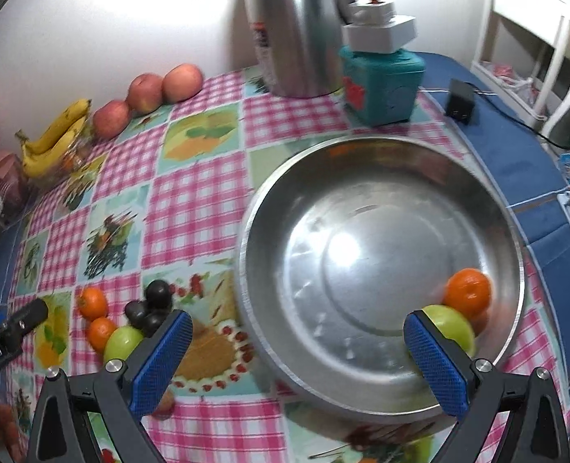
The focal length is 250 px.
The camera is separated from the spot at pixel (427, 120) by 10.2 inches.
Looking through the camera, the spot at pixel (243, 318) is about 5.9 inches away.
The 3D distance between the spot at pixel (310, 160) and the spot at pixel (269, 262) comes to 3.6 inches.
The spot at pixel (310, 160) appears at a camera distance of 8.2 inches.
The range from the camera to the spot at pixel (435, 278) is 6.7 inches.
Measured point to point, the spot at pixel (435, 278) and the spot at pixel (372, 267) are 2.1 inches apart.
